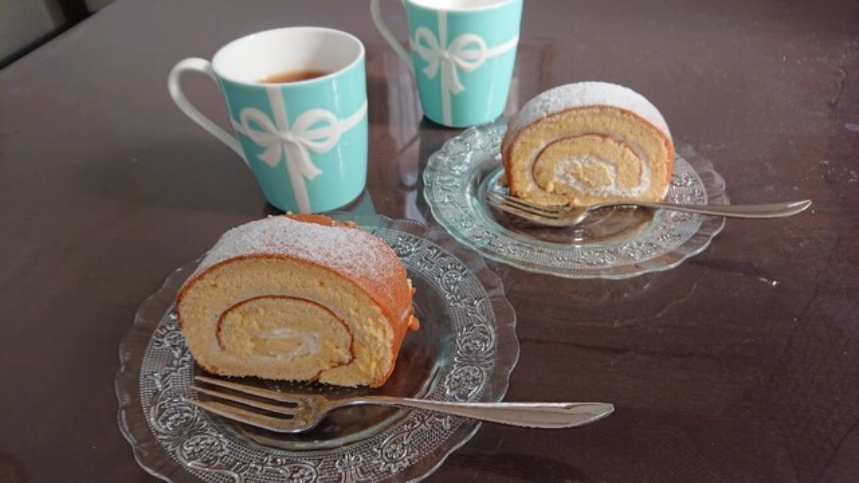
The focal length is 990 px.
- How far off is the slice of roll cake located at (297, 303) from the fork handle located at (509, 412)? Use a full sentence.
- The vector from the fork handle located at (509, 412) to the slice of roll cake located at (297, 303) has a length of 101 millimetres.
- I need the actual distance from the metal fork located at (316, 408) to the glass plate located at (576, 243), not the on-screen one. Use a full sentence.
- A straight line from the metal fork located at (316, 408) to the glass plate located at (576, 243) would be 159 millimetres long.
- In terms of depth, which comes first from the camera: the glass plate located at (576, 243) or the fork handle located at (509, 412)? Use a full sentence.
- For the glass plate located at (576, 243) versus the fork handle located at (509, 412), closer to the camera is the fork handle.
